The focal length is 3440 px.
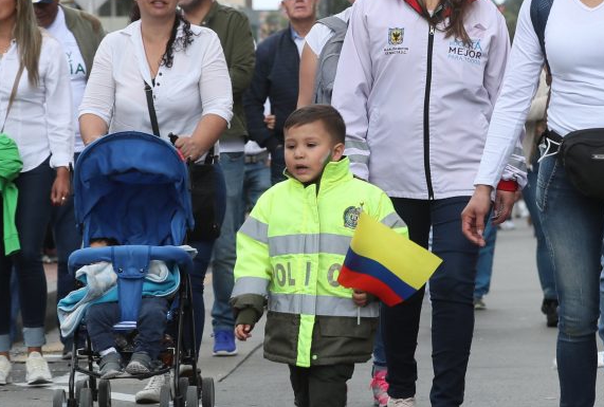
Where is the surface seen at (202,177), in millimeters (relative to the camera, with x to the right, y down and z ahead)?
(-469, -125, 16239)

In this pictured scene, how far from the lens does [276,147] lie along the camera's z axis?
21.5m

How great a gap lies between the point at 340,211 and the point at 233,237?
8774 millimetres

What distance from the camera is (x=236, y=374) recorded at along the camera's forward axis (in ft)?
59.2

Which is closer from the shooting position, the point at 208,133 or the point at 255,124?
the point at 208,133

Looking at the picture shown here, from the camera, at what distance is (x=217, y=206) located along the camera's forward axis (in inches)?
647

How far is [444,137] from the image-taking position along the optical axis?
13.5 m

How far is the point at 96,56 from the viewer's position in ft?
53.4

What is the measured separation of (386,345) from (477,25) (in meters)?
1.39

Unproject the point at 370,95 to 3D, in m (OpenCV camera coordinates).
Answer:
(0.28, -0.44, 13.90)

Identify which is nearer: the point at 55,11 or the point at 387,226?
the point at 387,226

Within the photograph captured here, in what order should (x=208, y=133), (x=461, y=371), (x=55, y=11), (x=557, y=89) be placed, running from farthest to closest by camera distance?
(x=55, y=11) > (x=208, y=133) > (x=461, y=371) > (x=557, y=89)

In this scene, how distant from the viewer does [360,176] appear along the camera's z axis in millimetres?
13608

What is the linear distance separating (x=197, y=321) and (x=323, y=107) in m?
4.20

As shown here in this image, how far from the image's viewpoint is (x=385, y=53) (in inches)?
539

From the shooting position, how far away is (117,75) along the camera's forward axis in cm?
1612

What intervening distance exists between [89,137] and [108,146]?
2.71ft

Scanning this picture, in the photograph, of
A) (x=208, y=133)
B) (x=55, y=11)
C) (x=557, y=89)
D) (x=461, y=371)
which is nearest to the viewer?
(x=557, y=89)

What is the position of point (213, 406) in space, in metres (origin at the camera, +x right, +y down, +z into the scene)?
(-0.39, 0.89, 15.09)

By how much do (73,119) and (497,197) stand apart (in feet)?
20.2

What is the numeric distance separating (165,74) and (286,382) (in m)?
1.98

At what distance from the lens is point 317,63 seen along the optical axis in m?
15.4

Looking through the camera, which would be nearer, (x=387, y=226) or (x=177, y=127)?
(x=387, y=226)
